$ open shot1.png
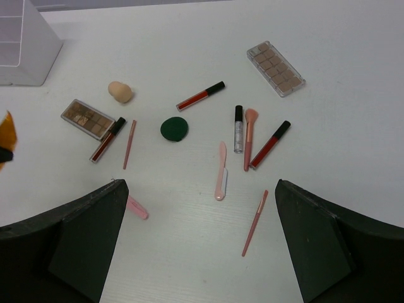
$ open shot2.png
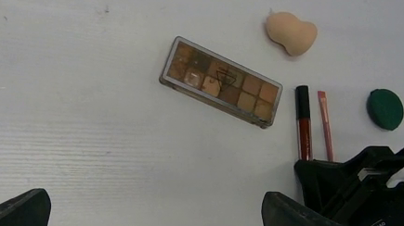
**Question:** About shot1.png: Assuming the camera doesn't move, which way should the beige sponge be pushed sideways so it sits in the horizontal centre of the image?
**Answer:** Right.

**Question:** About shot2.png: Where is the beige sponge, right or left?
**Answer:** Right.

